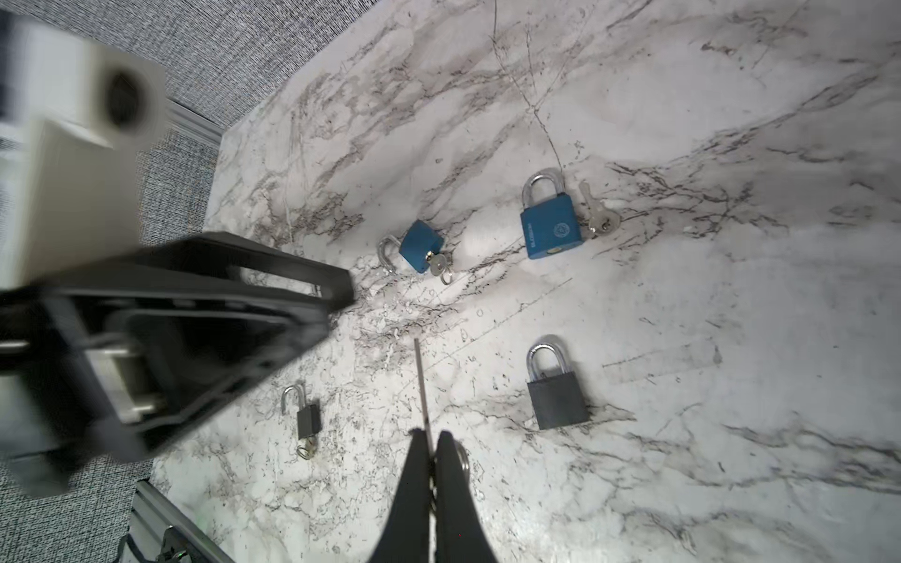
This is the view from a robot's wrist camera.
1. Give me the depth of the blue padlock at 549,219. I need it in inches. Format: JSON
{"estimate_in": 8.8}
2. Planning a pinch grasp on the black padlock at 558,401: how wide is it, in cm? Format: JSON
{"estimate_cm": 3.1}
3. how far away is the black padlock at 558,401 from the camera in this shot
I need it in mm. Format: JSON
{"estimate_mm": 200}
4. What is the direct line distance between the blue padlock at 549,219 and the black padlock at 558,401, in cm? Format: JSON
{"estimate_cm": 11.5}
